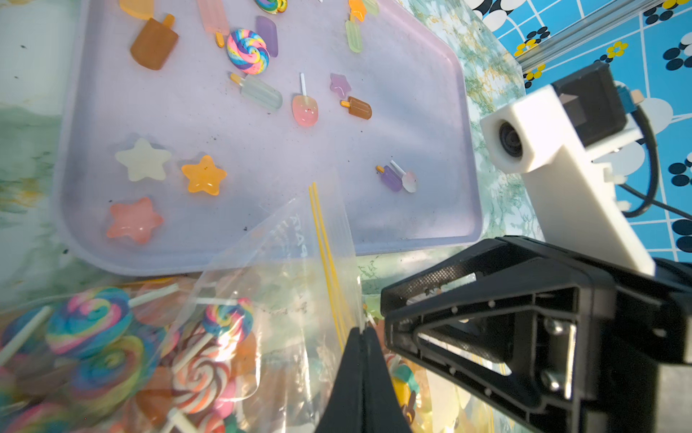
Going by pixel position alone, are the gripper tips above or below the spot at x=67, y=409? In the photo, the gripper tips are above the spot at x=67, y=409.
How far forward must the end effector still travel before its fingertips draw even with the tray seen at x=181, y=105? 94 mm more.
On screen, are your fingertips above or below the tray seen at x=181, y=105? The fingertips appear below the tray seen at x=181, y=105 in the image.
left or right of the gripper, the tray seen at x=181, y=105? Left, no doubt.
